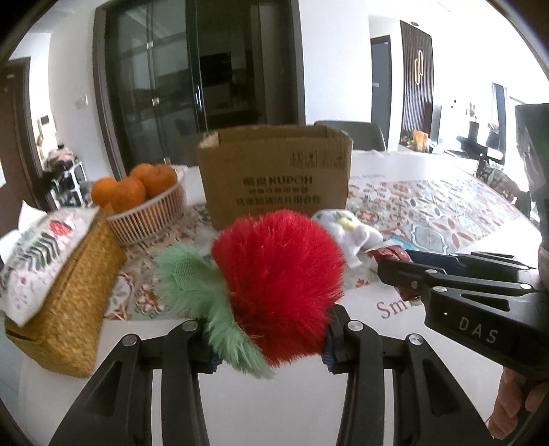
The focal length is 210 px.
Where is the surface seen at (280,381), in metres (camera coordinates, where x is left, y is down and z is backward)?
(-0.008, 0.143, -0.168)

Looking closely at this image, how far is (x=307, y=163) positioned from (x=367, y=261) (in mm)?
166

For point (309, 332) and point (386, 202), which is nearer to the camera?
point (309, 332)

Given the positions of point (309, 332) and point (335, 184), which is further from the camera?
point (335, 184)

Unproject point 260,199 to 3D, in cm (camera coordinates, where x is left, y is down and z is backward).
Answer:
(1.8, -5.3, -32.6)

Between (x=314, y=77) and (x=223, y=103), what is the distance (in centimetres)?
208.3

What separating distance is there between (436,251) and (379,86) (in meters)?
3.251

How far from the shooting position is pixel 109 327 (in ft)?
0.674

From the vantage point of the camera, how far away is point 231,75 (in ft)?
8.268

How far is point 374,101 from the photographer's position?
2521 mm

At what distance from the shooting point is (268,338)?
2.89 inches

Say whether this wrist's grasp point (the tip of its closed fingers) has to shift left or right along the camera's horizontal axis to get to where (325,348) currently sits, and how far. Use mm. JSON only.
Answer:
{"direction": "right", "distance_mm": 22}

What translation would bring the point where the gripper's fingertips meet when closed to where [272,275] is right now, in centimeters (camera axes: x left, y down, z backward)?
(0.0, -1.9, 5.2)

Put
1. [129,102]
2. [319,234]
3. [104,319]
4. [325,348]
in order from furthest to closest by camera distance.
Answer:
[129,102] → [104,319] → [319,234] → [325,348]

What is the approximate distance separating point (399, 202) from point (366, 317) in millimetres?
322

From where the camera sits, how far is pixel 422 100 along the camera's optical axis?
196.0 centimetres

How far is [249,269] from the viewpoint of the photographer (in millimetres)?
79

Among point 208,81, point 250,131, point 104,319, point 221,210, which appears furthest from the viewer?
point 208,81

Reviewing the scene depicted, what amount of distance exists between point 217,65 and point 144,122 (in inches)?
80.05

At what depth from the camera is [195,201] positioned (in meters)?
0.468

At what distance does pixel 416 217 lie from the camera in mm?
368

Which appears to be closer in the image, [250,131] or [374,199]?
[250,131]

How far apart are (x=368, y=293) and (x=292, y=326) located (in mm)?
208

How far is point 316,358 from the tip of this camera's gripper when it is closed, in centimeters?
11.6

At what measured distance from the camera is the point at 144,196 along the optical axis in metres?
0.331

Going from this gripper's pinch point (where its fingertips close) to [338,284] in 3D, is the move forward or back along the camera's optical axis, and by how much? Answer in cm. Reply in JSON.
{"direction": "back", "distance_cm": 3.9}

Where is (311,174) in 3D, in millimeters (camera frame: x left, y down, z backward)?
(-58, -86, -299)
